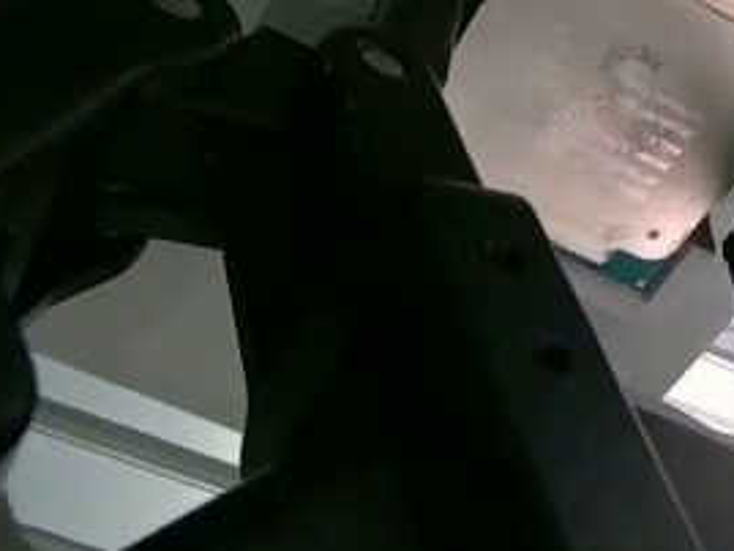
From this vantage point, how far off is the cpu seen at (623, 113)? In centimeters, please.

14.0

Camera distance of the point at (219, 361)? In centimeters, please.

20.1

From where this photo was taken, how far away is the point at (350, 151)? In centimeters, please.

9.9

